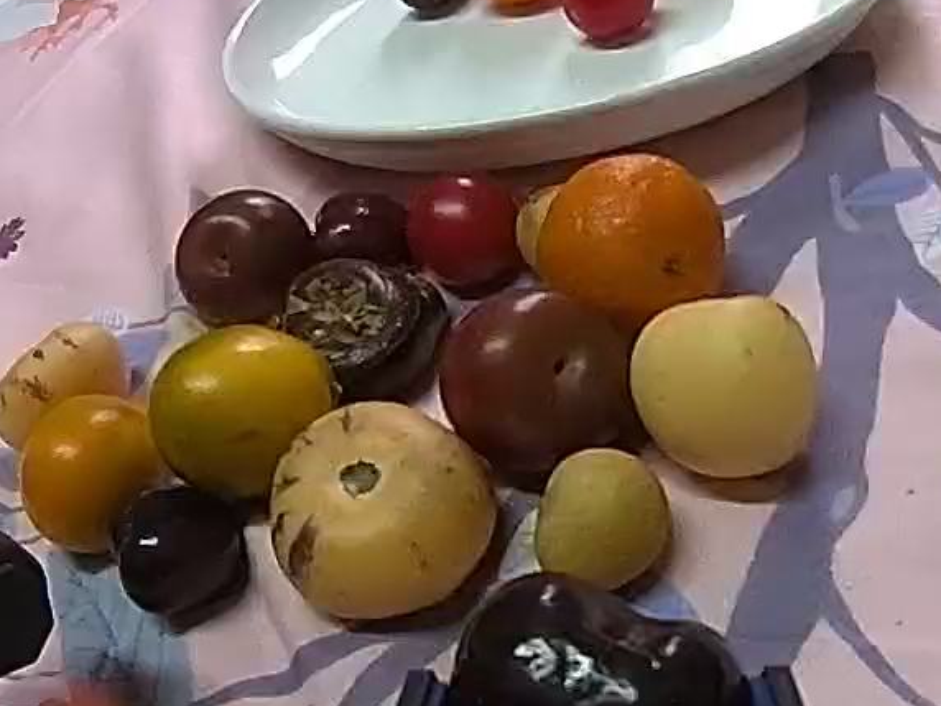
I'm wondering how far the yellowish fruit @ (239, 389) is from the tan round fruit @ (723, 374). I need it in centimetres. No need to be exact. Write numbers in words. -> Ten centimetres.
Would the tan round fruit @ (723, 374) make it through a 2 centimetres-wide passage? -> No.
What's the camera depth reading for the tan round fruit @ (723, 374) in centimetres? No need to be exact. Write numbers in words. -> Nineteen centimetres.
